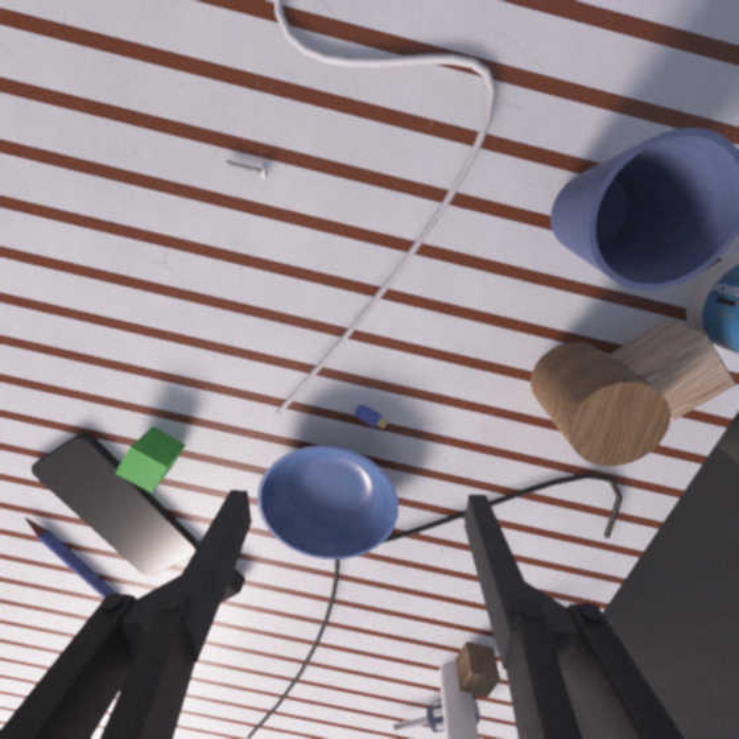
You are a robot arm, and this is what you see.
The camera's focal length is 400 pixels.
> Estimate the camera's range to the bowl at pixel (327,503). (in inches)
Approximately 14 in.
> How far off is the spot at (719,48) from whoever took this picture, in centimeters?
22 cm or so.
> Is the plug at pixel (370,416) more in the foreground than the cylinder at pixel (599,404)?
No
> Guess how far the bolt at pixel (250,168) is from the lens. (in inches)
10 in.
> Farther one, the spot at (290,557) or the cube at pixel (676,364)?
The spot at (290,557) is the farther one.
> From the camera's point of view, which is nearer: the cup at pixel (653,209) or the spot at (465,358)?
The cup at pixel (653,209) is closer.
